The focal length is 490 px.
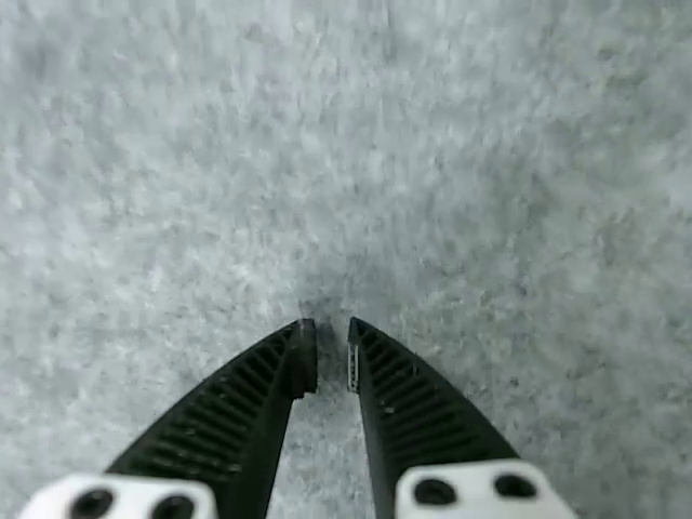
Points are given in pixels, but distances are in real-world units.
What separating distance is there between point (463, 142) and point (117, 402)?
10.7 centimetres

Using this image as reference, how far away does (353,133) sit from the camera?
4.58 inches

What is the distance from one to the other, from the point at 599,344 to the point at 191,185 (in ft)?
0.343

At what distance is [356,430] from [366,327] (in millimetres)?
28

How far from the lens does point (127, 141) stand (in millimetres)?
120

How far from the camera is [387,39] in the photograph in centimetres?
11.4

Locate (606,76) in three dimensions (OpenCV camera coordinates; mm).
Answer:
(61, -40, 112)

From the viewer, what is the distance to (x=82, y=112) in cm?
12.0

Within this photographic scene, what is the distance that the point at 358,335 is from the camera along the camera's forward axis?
4.50 inches

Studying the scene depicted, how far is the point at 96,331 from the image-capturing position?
0.124 m

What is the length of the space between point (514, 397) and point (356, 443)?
0.132ft

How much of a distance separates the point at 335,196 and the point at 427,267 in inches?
1.10

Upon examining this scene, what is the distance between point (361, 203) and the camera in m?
0.118

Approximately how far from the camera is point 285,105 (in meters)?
0.117

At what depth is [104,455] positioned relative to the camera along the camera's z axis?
0.127 meters

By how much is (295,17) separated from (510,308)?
0.085m

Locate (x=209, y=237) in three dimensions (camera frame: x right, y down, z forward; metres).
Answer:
(-0.031, -0.004, 0.121)

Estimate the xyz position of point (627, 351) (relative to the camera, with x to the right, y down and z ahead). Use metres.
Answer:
(0.069, 0.023, 0.117)
